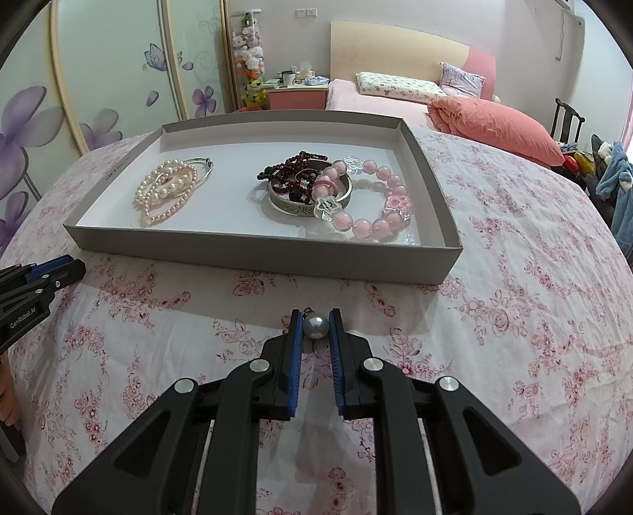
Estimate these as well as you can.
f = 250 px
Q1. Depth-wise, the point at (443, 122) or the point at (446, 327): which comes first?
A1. point at (446, 327)

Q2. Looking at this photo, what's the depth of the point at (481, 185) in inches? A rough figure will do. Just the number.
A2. 9

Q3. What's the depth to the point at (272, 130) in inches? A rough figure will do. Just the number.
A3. 11

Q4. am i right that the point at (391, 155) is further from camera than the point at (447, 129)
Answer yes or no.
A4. no

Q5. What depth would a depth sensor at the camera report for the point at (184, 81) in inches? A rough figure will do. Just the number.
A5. 44

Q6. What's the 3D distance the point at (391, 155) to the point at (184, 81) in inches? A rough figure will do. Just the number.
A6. 64

